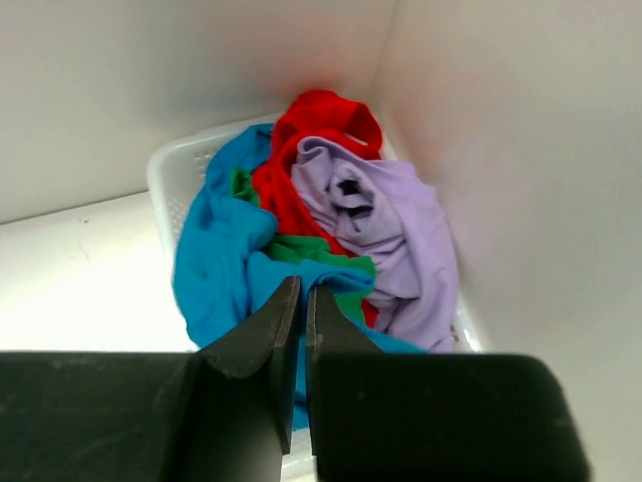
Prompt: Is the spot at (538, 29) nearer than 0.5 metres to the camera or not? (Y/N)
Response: Y

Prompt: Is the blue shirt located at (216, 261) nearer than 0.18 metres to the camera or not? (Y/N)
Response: N

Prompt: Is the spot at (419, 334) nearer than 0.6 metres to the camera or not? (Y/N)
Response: Y

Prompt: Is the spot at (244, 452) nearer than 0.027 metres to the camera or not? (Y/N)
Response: N

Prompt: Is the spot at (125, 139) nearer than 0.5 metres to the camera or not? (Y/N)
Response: Y

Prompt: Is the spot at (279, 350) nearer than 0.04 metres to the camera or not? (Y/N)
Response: N

